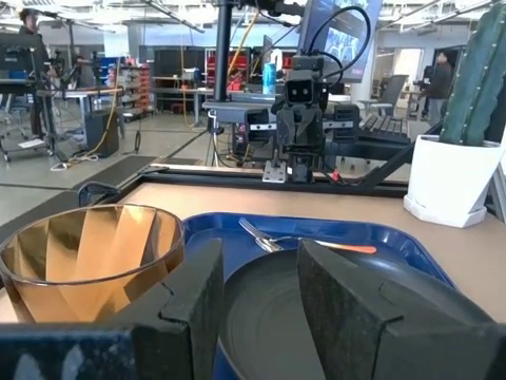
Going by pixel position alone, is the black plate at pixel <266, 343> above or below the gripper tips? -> Below
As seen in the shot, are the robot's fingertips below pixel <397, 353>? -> No
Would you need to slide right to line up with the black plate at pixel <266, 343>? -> Yes
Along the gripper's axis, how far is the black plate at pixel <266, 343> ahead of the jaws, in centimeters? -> 13.6 cm
